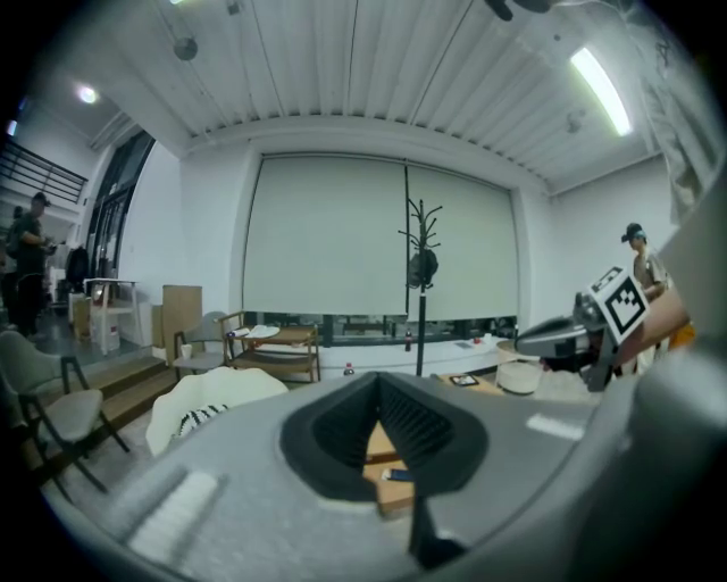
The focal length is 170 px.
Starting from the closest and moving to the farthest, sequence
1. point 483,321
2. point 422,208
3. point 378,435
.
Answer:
1. point 378,435
2. point 422,208
3. point 483,321

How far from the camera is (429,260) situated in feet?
4.015

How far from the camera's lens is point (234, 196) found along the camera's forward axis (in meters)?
1.299

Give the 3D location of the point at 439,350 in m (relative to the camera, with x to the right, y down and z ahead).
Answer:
(0.716, 0.681, 1.667)

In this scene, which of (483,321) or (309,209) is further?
(483,321)

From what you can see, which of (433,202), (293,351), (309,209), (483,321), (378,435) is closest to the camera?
(378,435)

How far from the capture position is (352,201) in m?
1.661

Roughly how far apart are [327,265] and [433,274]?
977mm

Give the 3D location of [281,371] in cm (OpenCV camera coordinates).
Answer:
(-61.4, 58.5, 102.5)

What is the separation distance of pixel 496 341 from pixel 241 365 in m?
2.599

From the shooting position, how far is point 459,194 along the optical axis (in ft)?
6.036

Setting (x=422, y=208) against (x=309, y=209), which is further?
(x=309, y=209)

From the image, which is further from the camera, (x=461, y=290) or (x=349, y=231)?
(x=461, y=290)

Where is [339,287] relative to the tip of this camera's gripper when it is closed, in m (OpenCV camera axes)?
(-0.316, -0.043, 1.535)

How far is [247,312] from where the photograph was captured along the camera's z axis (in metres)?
1.577

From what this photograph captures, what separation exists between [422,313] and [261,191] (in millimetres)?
1999

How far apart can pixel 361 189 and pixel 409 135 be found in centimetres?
79.2

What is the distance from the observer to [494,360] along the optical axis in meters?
1.666

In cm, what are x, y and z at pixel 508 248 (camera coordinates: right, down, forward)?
(187.6, -51.3, 194.5)

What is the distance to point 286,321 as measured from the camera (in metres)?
1.893

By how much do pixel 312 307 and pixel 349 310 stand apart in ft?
1.172

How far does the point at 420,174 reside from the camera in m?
1.770

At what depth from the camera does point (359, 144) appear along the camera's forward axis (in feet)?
5.078

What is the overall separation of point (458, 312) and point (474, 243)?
846 millimetres

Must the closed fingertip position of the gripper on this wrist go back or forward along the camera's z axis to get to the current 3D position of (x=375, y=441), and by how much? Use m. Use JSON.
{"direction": "forward", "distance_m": 0.381}

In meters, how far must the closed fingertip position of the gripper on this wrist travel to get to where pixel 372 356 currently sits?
1.561

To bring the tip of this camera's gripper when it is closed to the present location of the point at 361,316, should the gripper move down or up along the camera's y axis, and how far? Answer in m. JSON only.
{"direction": "down", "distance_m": 0.282}
